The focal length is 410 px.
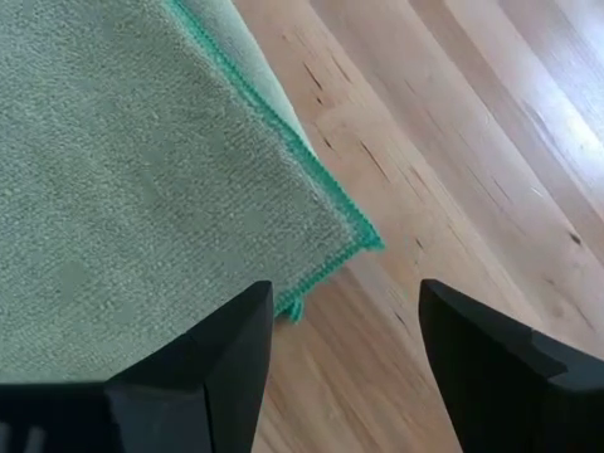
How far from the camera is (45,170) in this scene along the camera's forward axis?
15.1 centimetres

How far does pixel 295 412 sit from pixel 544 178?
158 millimetres

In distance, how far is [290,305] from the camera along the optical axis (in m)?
0.159

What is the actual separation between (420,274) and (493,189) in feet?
0.184

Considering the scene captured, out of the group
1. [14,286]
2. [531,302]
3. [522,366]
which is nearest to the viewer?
[522,366]

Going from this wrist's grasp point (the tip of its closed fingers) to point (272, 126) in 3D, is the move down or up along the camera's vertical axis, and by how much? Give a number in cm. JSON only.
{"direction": "up", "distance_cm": 5.9}

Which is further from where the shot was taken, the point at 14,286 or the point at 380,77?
the point at 380,77

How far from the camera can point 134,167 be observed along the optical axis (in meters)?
0.157

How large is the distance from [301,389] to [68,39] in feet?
0.536

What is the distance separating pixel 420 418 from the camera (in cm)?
16.2

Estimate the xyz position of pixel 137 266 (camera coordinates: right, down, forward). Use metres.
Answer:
(-0.060, 0.015, 0.151)

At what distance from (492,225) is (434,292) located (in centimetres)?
10.7

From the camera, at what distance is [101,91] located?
160 mm

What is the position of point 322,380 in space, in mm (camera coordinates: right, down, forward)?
(8, 60, 157)

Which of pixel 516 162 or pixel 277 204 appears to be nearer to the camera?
pixel 277 204

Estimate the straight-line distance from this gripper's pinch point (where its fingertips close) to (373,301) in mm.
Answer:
62

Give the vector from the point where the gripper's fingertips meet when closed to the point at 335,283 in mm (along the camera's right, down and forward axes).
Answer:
(0, 4, 56)

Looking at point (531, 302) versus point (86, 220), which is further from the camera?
point (531, 302)

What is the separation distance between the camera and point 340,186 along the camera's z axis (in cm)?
17.3

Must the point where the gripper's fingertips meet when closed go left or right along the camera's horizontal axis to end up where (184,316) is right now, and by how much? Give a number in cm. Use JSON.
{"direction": "left", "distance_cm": 5.7}

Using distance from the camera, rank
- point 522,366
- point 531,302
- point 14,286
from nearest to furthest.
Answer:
point 522,366 → point 14,286 → point 531,302

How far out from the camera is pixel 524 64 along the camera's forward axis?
204 millimetres

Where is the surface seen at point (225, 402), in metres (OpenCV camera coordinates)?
(-0.012, 0.029, 0.066)

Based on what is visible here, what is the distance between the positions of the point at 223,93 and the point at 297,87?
1.27 inches

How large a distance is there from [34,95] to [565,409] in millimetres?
185

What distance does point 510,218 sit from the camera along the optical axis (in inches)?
7.36

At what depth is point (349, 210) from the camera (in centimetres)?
16.3
